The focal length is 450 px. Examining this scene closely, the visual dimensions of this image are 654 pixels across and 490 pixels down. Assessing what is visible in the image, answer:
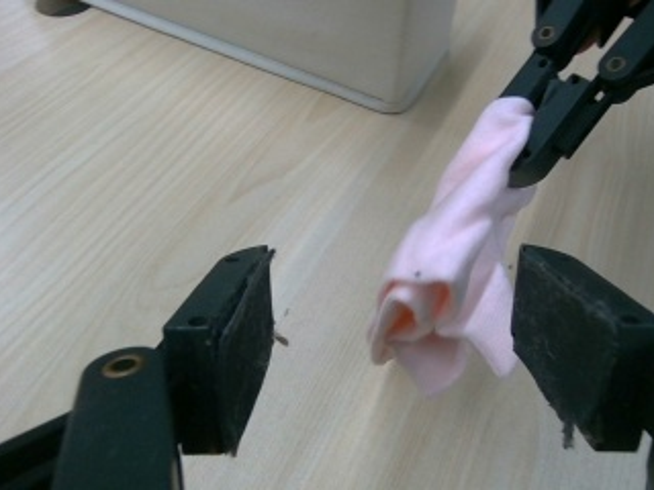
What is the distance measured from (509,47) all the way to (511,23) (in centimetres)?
3.7

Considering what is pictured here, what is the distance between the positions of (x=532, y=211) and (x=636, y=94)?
0.526 feet

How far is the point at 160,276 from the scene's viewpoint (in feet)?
0.829

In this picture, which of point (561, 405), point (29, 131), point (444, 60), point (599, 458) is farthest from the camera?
point (444, 60)

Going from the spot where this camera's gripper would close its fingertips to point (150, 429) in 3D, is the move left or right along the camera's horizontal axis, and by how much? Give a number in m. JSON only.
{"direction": "left", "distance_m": 0.040}

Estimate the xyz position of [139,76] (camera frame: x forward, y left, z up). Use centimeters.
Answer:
(34.3, 14.0, 12.7)

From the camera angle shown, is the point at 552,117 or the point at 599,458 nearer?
the point at 552,117

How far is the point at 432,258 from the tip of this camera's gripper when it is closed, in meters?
0.016

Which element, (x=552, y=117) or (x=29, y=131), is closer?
(x=552, y=117)

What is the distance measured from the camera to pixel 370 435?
20.6cm

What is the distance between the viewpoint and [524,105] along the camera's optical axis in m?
0.145

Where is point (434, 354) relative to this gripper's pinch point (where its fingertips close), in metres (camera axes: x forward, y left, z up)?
(0.039, -0.019, -0.030)

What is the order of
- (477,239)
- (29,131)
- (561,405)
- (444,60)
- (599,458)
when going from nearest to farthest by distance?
(561,405)
(477,239)
(599,458)
(29,131)
(444,60)

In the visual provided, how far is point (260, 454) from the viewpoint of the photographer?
20.3 cm

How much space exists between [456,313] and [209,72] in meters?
0.293

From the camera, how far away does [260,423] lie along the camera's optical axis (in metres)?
0.210

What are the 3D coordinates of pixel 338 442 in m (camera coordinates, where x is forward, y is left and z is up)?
(0.205, -0.006, -0.091)

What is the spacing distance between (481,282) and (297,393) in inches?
4.69

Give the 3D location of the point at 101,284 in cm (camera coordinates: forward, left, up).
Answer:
(25.1, 12.2, -2.2)

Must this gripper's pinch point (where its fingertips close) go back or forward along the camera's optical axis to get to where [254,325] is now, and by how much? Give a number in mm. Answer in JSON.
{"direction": "back", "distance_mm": 24}

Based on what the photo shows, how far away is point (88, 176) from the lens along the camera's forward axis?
0.957ft

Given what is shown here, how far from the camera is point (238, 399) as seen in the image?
0.079 m

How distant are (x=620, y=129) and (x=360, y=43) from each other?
7.90 inches

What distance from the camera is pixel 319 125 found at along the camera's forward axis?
0.314 meters

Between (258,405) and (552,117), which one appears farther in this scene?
(258,405)

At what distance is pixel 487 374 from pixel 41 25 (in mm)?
429

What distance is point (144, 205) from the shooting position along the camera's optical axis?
10.98 inches
